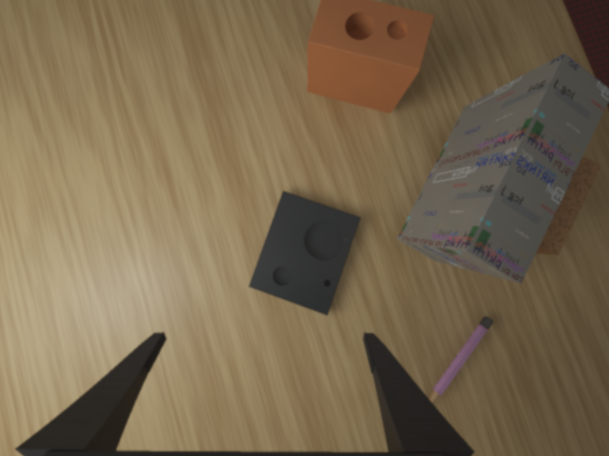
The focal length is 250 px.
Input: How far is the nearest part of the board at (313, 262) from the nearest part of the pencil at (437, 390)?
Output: 114 millimeters
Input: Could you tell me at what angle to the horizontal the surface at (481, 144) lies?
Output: 78°
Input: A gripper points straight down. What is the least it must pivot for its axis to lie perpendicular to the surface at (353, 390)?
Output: 0°
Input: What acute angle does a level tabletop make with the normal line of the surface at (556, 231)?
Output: 90°
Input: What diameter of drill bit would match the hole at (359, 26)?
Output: 22 millimeters
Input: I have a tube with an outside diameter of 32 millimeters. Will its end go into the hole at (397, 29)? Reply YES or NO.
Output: NO
